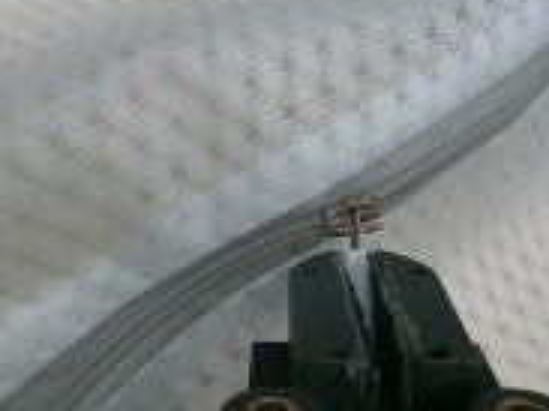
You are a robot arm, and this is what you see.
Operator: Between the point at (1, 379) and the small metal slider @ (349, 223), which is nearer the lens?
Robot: the point at (1, 379)
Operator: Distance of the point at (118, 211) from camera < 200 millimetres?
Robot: yes
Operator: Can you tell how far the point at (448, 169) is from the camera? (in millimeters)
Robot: 138 millimetres
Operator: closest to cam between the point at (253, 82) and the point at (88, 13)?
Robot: the point at (253, 82)
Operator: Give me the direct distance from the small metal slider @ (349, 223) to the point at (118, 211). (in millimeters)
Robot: 38 millimetres
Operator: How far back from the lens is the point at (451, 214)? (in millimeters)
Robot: 146 millimetres
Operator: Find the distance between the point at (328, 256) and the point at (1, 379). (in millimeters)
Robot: 49 millimetres
